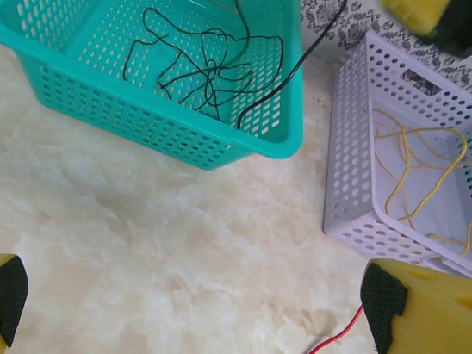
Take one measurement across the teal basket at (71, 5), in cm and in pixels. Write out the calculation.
Physical size ≈ 26.3 cm
Edge pixels: (16, 55), (301, 55)
Size in pixels = 301 − 16 = 285 px
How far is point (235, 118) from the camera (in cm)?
38.2
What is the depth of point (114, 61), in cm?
38.9
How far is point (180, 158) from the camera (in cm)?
34.2
